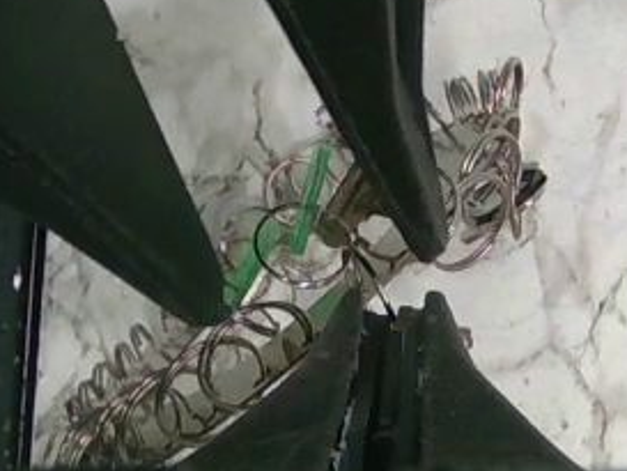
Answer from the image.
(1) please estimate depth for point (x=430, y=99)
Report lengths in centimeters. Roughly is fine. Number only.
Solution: 30
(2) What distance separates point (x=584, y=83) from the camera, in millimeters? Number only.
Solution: 300
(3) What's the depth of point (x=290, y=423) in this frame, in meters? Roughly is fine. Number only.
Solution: 0.09
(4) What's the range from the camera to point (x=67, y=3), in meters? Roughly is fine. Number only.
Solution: 0.15
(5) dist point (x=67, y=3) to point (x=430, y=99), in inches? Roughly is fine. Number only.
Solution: 7
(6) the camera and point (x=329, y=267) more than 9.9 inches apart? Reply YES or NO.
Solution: NO
